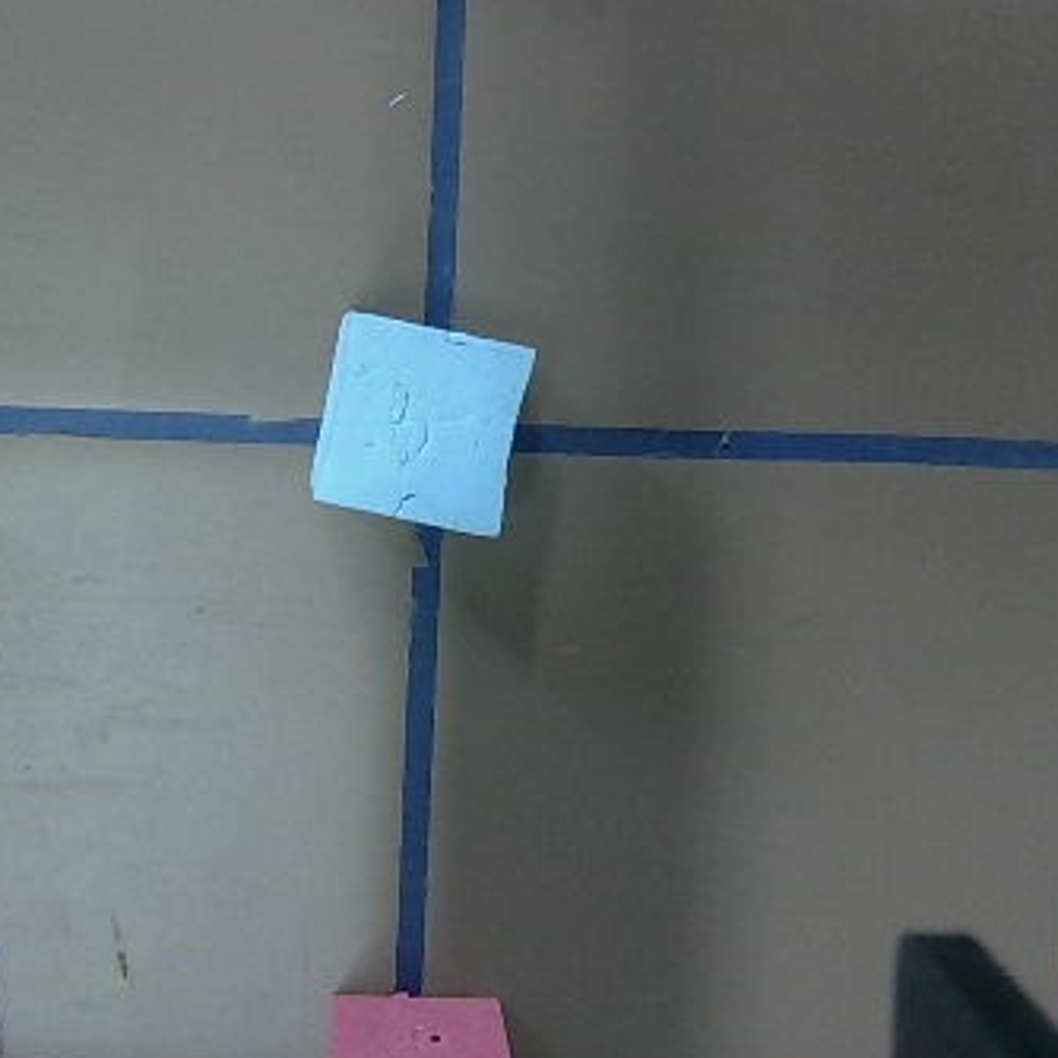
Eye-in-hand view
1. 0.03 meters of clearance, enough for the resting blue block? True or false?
False
